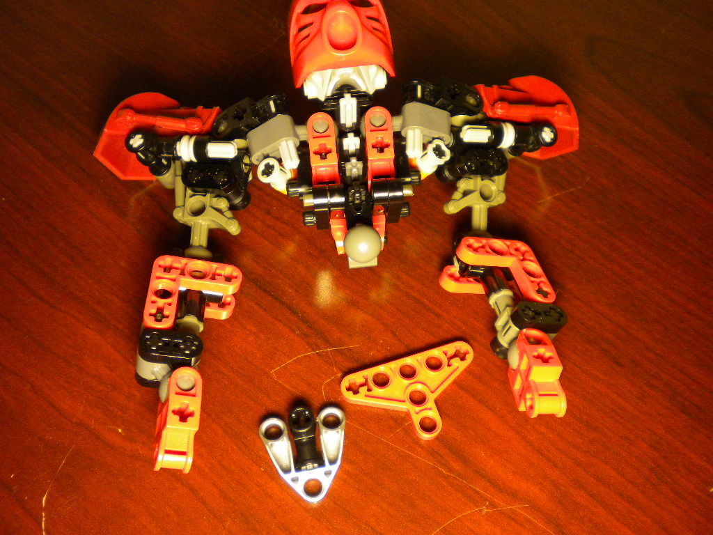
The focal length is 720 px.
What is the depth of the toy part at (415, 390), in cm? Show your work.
Opposite edges: (342, 378), (442, 427)
Real span ≈ 3.1 cm
Span in pixels = √((442 - 342)² + (427 - 378)²) = 111 px
Distance = focal length × real span / span in pixels = 720 × 3.1 / 111 = 20.1 cm
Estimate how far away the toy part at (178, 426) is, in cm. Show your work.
Opposite edges: (184, 367), (173, 469)
Real span ≈ 2.7 cm
Span in pixels = √((184 - 173)² + (469 - 367)²) = 103 px
Distance = focal length × real span / span in pixels = 720 × 2.7 / 103 = 18.9 cm
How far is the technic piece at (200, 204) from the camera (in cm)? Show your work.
Opposite edges: (176, 161), (210, 258)
Real span ≈ 3.0 cm
Span in pixels = √((210 - 176)² + (258 - 161)²) = 103 px
Distance = focal length × real span / span in pixels = 720 × 3.0 / 103 = 21.0 cm
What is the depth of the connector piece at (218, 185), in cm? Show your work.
Opposite edges: (182, 169), (250, 200)
Real span ≈ 2.2 cm
Span in pixels = √((250 - 182)² + (200 - 169)²) = 75 px
Distance = focal length × real span / span in pixels = 720 × 2.2 / 75 = 21.1 cm
